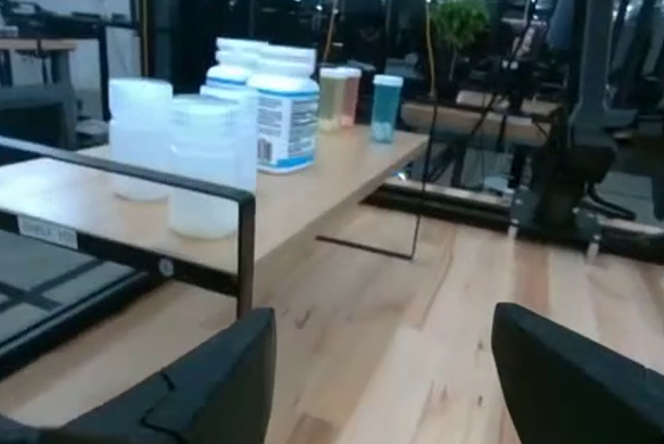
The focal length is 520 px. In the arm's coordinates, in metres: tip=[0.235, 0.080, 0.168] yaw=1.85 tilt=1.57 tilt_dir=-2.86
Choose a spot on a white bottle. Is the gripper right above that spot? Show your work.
White bottle: pixel (285, 83)
Going straight down, the gripper lands: below the image
Gap right in the image ~ -0.050 m
Gap up in the image ~ 0.259 m
Image right, in the arm's axes = (cos(yaw), sin(yaw)) = (cos(1.85), sin(1.85)) = (-0.276, 0.961)
Image up, in the arm's axes = (-sin(yaw), cos(yaw)) = (-0.961, -0.276)
Move = gap right * image right + gap up * image up = -0.050 * (-0.276, 0.961) + 0.259 * (-0.961, -0.276) = (-0.235, -0.120) m
Target = tip + move = (0.235, 0.080) + (-0.235, -0.120) = (0.000, -0.040) m
Length of the move = sqrt((-0.235)**2 + (-0.120)**2) = 0.264 m
Lined up (within 0.02 m)? 0.264 >= 0.02, so no
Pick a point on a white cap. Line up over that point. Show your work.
White cap: pixel (138, 96)
Going straight down, the gripper lands: below the image
Gap right in the image ~ -0.114 m
Gap up in the image ~ 0.171 m
Image right, in the arm's axes = (cos(yaw), sin(yaw)) = (cos(1.85), sin(1.85)) = (-0.276, 0.961)
Image up, in the arm's axes = (-sin(yaw), cos(yaw)) = (-0.961, -0.276)
Move = gap right * image right + gap up * image up = -0.114 * (-0.276, 0.961) + 0.171 * (-0.961, -0.276) = (-0.133, -0.157) m
Target = tip + move = (0.235, 0.080) + (-0.133, -0.157) = (0.102, -0.077) m
Length of the move = sqrt((-0.133)**2 + (-0.157)**2) = 0.206 m
Lined up to begin with (within 0.02 m)? 0.206 >= 0.02, so no
